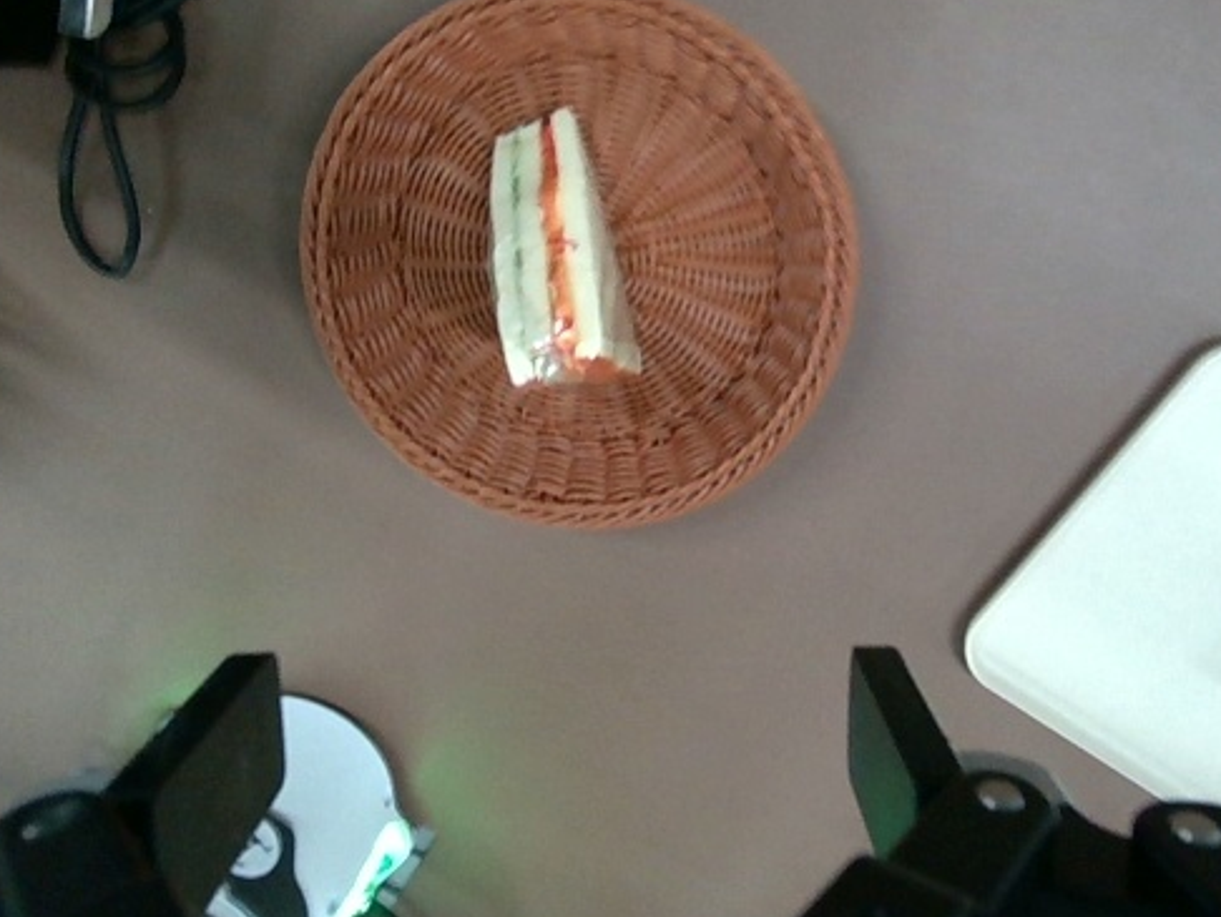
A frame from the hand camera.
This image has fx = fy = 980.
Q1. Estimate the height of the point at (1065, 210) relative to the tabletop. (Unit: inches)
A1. 0.0 inches

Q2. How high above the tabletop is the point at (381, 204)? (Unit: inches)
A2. 0.9 inches

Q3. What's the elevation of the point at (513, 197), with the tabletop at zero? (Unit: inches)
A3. 2.4 inches

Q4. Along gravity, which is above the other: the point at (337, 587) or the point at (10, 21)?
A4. the point at (10, 21)

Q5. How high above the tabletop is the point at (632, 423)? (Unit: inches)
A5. 0.6 inches

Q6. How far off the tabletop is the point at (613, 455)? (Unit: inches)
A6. 0.9 inches

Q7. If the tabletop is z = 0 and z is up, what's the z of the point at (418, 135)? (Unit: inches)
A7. 0.7 inches

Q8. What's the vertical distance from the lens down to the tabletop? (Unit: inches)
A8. 21.7 inches

